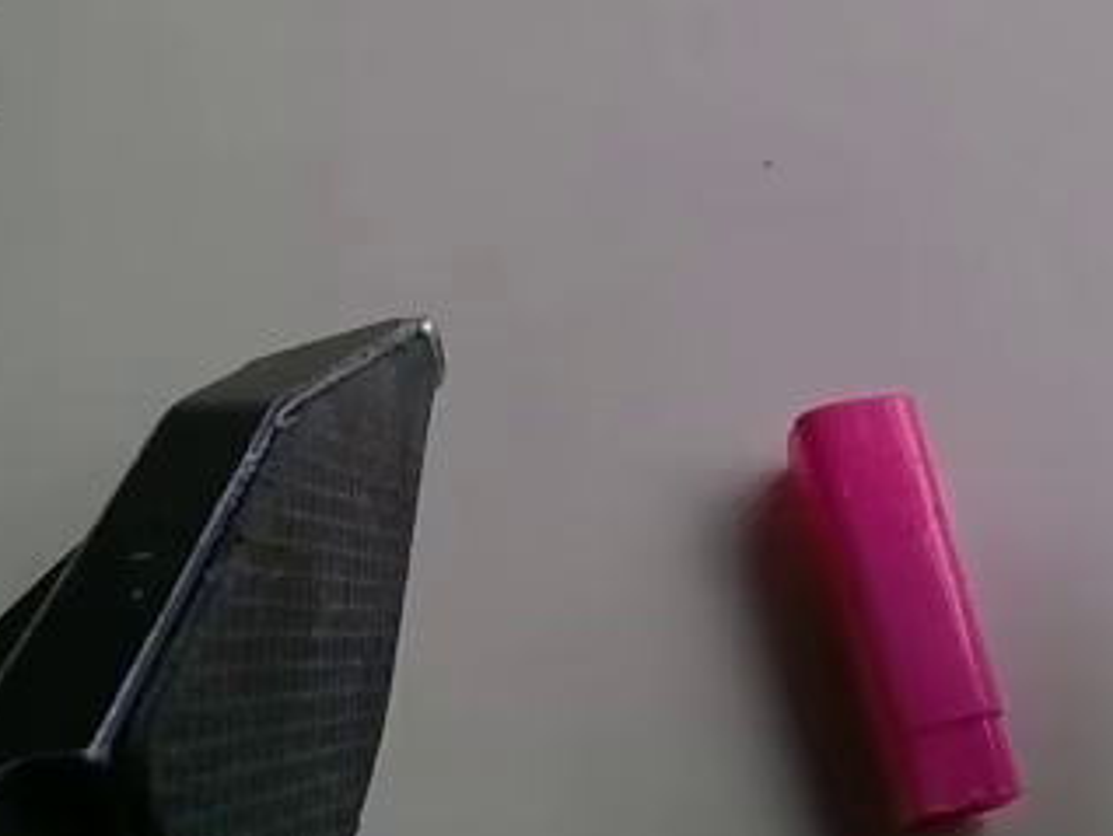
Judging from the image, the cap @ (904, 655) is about 36 mm long.
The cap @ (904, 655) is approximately 12 mm in width.
